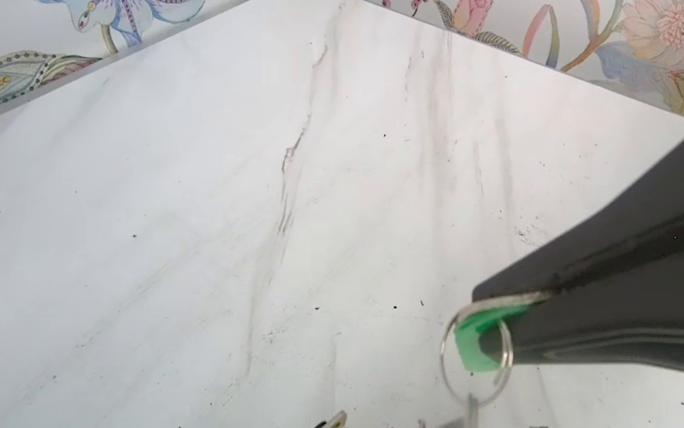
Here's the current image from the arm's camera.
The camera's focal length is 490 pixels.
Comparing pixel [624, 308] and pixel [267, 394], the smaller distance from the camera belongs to pixel [624, 308].
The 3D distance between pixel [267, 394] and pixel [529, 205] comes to 23.9 centimetres.
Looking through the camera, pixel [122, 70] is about 53.7 centimetres away.
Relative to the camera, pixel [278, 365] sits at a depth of 31.3 centimetres.
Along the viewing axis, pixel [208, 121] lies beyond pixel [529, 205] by 8.8 centimetres.
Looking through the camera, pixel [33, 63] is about 54.1 centimetres away.
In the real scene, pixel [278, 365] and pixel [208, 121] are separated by 24.5 centimetres, point to point.
